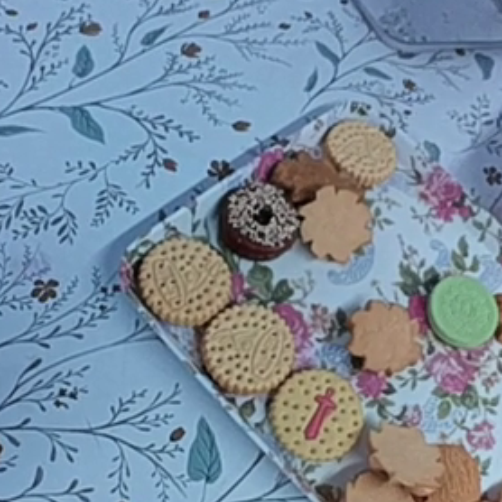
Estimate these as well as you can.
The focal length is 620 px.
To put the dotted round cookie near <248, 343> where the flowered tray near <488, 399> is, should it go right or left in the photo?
right

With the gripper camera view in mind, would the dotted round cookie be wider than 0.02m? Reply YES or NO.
YES

